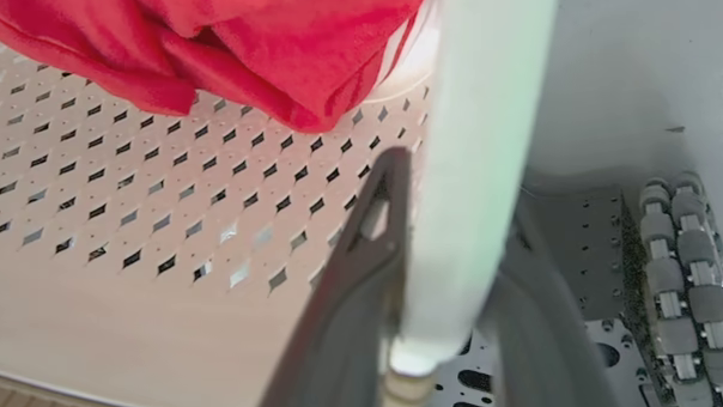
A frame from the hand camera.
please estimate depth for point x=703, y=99 The depth is 15.0 inches.
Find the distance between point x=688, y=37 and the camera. The depth is 14.2 inches.
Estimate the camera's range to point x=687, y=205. Its depth is about 14.2 inches.
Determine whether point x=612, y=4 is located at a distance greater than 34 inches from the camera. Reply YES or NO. NO.
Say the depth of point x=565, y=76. Close to 16.1 inches.
